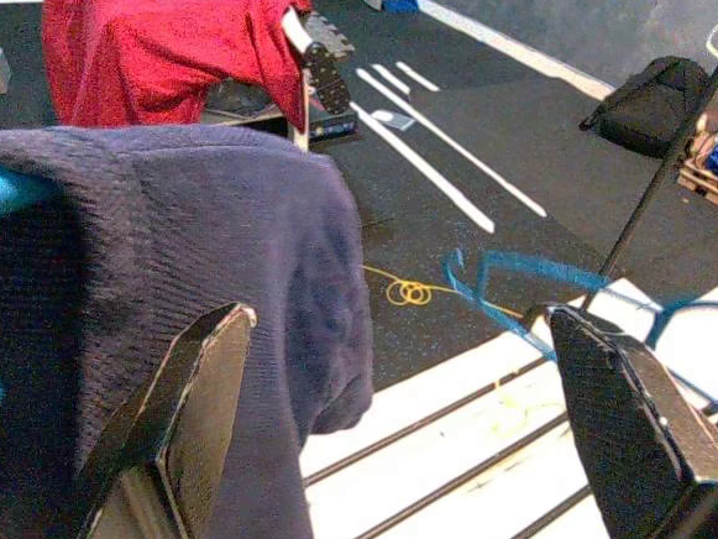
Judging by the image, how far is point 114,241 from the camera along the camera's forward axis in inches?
3.61

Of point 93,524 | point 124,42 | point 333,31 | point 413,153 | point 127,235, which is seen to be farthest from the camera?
point 413,153

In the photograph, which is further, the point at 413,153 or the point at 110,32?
the point at 413,153

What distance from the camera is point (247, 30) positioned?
1.027m

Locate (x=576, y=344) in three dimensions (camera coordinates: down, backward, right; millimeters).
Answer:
(15, -100, 43)

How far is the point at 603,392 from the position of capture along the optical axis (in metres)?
0.086

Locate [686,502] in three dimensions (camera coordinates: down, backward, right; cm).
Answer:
(3.0, -6.6, 4.3)

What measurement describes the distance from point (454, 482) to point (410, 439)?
9.8 centimetres

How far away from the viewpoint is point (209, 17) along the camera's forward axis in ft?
3.319

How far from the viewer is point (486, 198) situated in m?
1.409

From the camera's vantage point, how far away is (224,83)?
3.851 ft

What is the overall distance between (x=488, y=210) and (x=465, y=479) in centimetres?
75.0

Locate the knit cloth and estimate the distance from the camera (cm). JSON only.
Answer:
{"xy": [184, 247], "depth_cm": 10.6}

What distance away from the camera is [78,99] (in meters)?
1.011

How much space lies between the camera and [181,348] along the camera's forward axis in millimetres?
85

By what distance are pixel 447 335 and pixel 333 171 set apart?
901mm

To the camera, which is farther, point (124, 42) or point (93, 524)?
point (124, 42)
